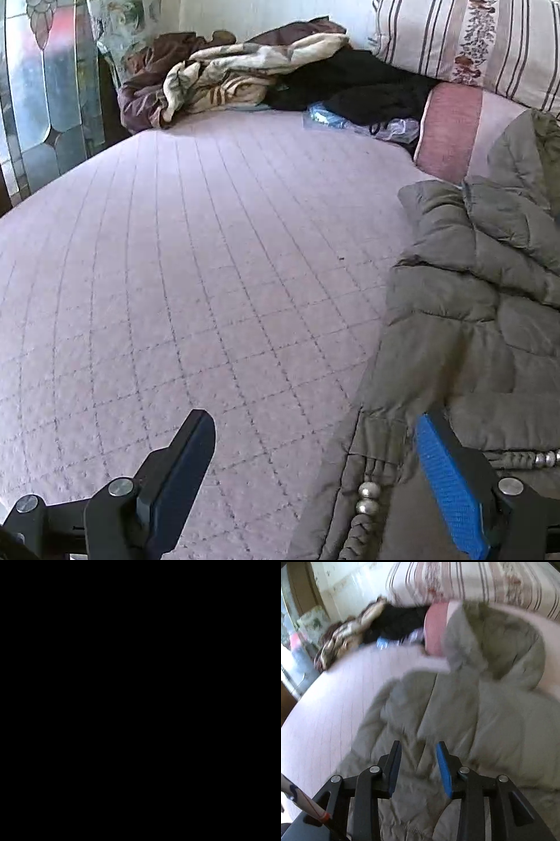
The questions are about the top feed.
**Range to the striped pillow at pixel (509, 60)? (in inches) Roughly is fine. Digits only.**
20

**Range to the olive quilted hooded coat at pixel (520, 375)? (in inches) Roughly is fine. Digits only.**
8

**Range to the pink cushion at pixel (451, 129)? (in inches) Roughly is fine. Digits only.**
24

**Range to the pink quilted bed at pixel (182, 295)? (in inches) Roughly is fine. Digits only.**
12

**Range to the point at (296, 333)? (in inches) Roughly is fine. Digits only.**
11

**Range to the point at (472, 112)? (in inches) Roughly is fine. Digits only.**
23

